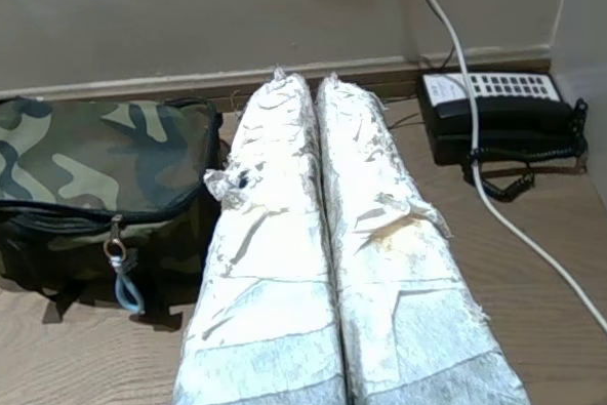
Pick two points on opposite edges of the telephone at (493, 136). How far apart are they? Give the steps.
Physical size ~ 21.7 cm
Opposite edges: (428, 136), (583, 136)
Size in pixels = 583 - 428 = 155 px
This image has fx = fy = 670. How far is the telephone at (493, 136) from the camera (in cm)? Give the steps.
Distance from the camera = focal length * physical size / size in pixels = 670 * 21.7 / 155 = 93.8 cm
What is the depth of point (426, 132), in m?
1.03
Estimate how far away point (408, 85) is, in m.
1.07
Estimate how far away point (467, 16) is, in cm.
100.0
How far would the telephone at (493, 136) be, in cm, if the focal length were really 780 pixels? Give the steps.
Distance from the camera = focal length * physical size / size in pixels = 780 * 21.7 / 155 = 109.2 cm
